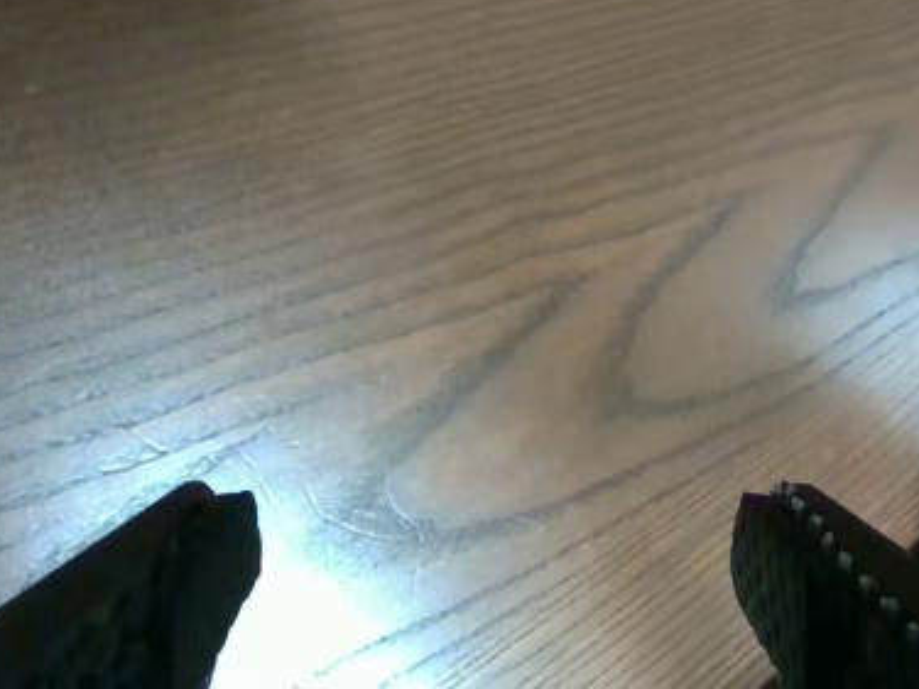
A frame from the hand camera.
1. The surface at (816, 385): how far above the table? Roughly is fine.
0 millimetres.
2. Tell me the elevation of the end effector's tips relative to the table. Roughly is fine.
132 millimetres.
